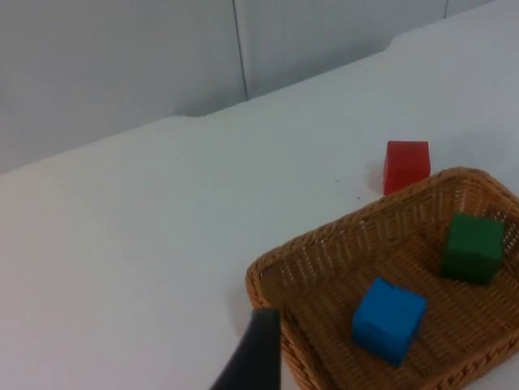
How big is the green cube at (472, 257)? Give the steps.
Actual size: about 6.5 cm
Endpoints: (468, 281), (480, 218)
Size in the image = sqrt((480 - 468)^2 + (281 - 218)^2) = 64 px
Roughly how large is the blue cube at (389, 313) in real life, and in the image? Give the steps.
Actual size: about 6.6 cm
Endpoints: (371, 352), (401, 288)
Size in the image = sqrt((401 - 371)^2 + (352 - 288)^2) = 71 px
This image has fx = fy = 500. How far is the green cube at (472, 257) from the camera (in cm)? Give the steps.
Distance = focal length * actual size / size in the image = 500 * 6.5 / 64 = 50.8 cm
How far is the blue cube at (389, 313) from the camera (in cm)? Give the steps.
Distance = focal length * actual size / size in the image = 500 * 6.6 / 71 = 46.5 cm
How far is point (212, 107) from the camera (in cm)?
81.1
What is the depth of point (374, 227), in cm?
53.0
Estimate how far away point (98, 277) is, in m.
0.58
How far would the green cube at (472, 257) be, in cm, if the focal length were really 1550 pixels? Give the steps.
Distance = focal length * actual size / size in the image = 1550 * 6.5 / 64 = 157.4 cm
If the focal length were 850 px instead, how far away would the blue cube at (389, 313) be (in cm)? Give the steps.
Distance = focal length * actual size / size in the image = 850 * 6.6 / 71 = 79.0 cm
